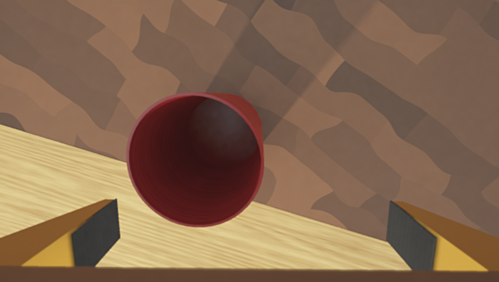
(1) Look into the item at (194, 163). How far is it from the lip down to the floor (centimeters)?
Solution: approx. 9.0 centimeters
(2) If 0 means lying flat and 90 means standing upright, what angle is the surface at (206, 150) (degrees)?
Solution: approx. 0°
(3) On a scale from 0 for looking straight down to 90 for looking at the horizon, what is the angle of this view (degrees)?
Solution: approx. 12°
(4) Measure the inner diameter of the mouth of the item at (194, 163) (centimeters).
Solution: approx. 6.2 centimeters
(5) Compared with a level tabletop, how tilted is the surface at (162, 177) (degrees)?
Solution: approx. 88°
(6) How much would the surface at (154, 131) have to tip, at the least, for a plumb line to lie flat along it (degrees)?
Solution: approx. 2°
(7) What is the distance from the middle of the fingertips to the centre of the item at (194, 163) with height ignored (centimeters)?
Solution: approx. 3.2 centimeters
